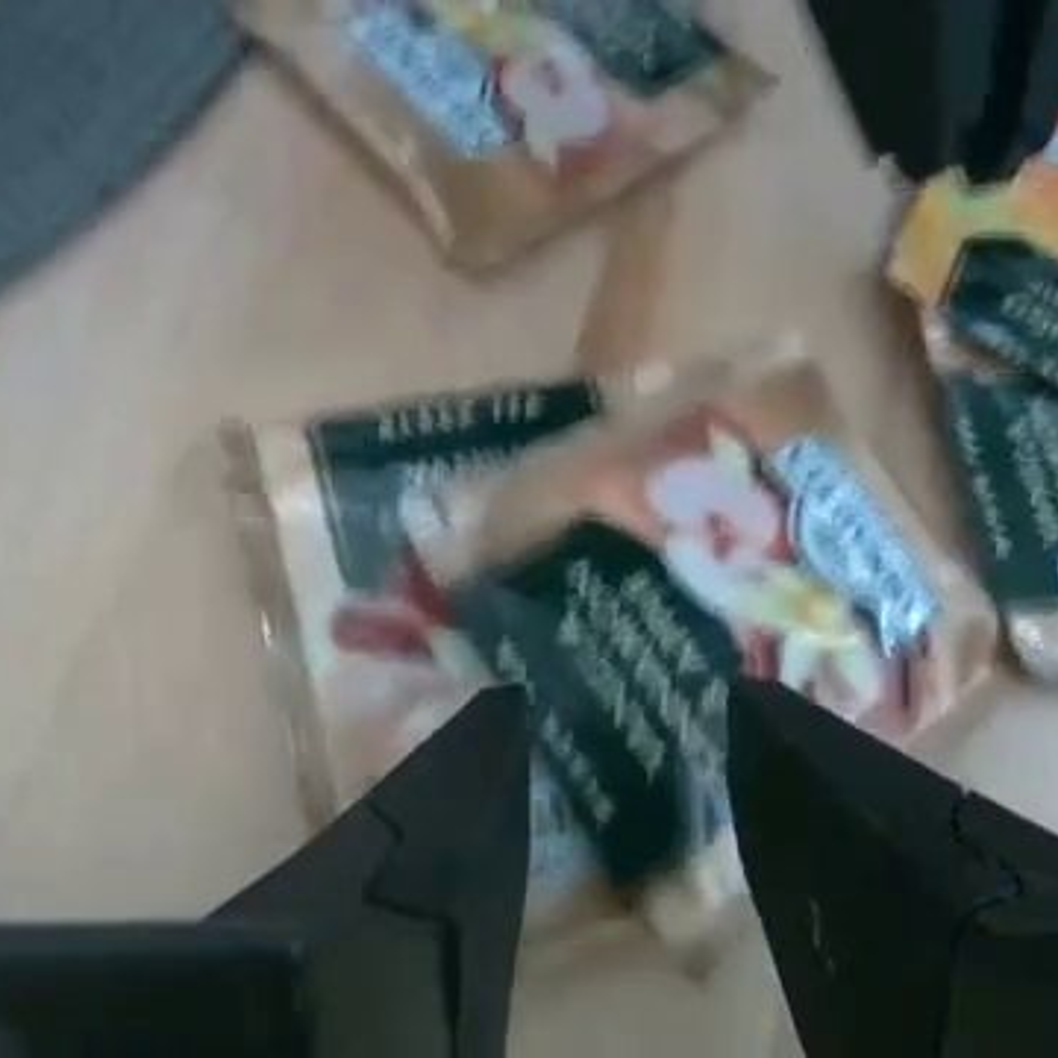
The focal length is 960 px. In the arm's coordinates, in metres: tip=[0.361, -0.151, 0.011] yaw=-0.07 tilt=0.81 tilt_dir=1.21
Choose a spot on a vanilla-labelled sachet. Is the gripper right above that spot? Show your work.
Vanilla-labelled sachet: at (601, 601)
Going straight down, the gripper lands at: (606, 714)
Error right in the picture ≈ 0.000 m
Error up in the picture ≈ 0.014 m
Picture right, in the arm's axes = (cos(yaw), sin(yaw)) = (cos(-0.07), sin(-0.07)) = (0.998, -0.070)
Picture up, in the arm's axes = (-sin(yaw), cos(yaw)) = (0.070, 0.998)
Move = error right × picture right + error up × picture up = 0.000 × (0.998, -0.070) + 0.014 × (0.070, 0.998) = (0.001, 0.014) m
New position = tip + move = (0.361, -0.151) + (0.001, 0.014) = (0.362, -0.137) m
Length of the move = √(0.001² + 0.014²) = 0.014 m
Lined up (within 0.02 m)? 0.014 < 0.02, so yes
